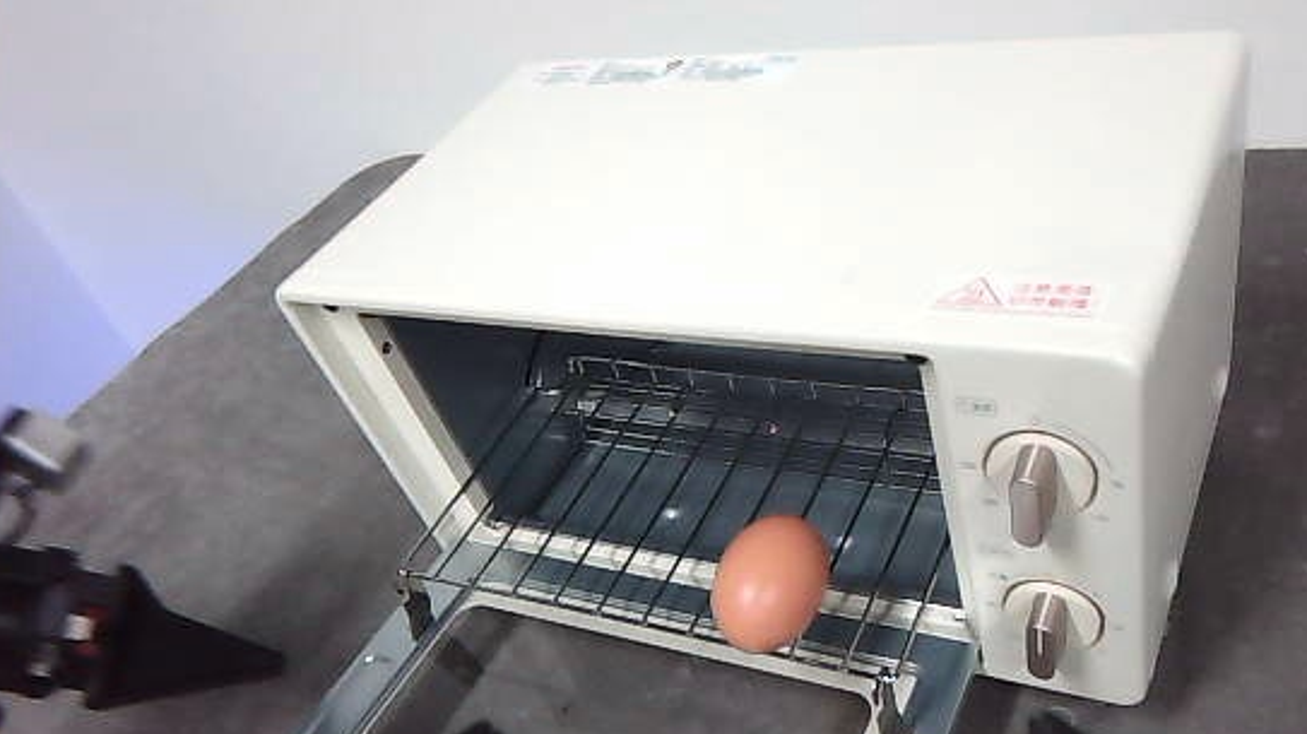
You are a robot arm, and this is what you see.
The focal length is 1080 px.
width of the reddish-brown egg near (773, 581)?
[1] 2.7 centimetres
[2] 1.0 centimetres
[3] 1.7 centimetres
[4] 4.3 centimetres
[4] 4.3 centimetres
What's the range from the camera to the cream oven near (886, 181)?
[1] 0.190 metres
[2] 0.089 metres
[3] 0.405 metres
[3] 0.405 metres
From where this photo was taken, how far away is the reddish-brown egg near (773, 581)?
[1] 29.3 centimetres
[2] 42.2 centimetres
[2] 42.2 centimetres
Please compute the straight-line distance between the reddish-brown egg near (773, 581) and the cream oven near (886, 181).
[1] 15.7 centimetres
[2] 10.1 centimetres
[1] 15.7 centimetres
